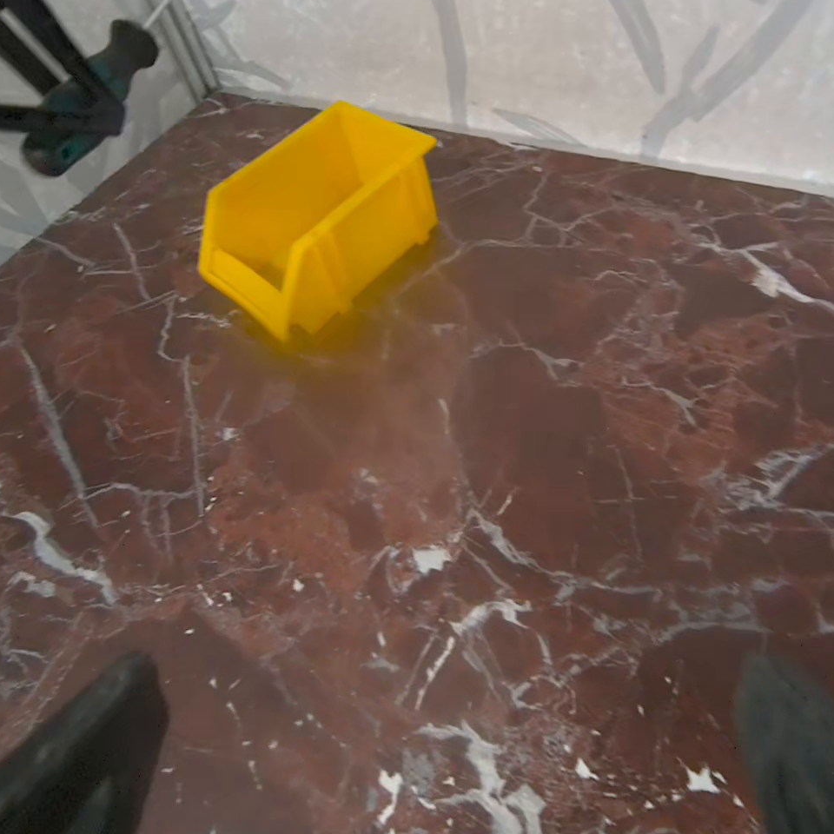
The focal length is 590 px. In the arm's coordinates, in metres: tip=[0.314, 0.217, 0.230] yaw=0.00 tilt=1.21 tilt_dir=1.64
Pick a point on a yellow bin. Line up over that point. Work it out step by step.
Yellow bin: pixel (310, 251)
Where the gripper would land: (529, 825)
Offset right in the image ≈ -0.113 m
Offset up in the image ≈ 0.290 m
Image right, in the arm's axes = (cos(yaw), sin(yaw)) = (cos(0.00), sin(0.00)) = (1.000, 0.000)
Image up, in the arm's axes = (-sin(yaw), cos(yaw)) = (0.000, 1.000)
Move = offset right * image right + offset up * image up = -0.113 * (1.000, 0.000) + 0.290 * (0.000, 1.000) = (-0.113, 0.290) m
Target = tip + move = (0.314, 0.217) + (-0.113, 0.290) = (0.201, 0.507) m
Length of the move = sqrt((-0.113)^2 + 0.290^2) = 0.311 m
Lined up before moving (within 0.02 m)? 0.311 >= 0.02, so no
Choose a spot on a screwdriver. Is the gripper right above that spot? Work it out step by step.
Screwdriver: pixel (55, 150)
Where the gripper would land: (529, 825)
Offset right in the image ≈ -0.164 m
Offset up in the image ≈ 0.200 m
Image right, in the arm's axes = (cos(yaw), sin(yaw)) = (cos(0.00), sin(0.00)) = (1.000, 0.000)
Image up, in the arm's axes = (-sin(yaw), cos(yaw)) = (0.000, 1.000)
Move = offset right * image right + offset up * image up = -0.164 * (1.000, 0.000) + 0.200 * (0.000, 1.000) = (-0.164, 0.200) m
Target = tip + move = (0.314, 0.217) + (-0.164, 0.200) = (0.150, 0.417) m
Length of the move = sqrt((-0.164)^2 + 0.200^2) = 0.259 m
Lined up (within 0.02 m)? 0.259 >= 0.02, so no
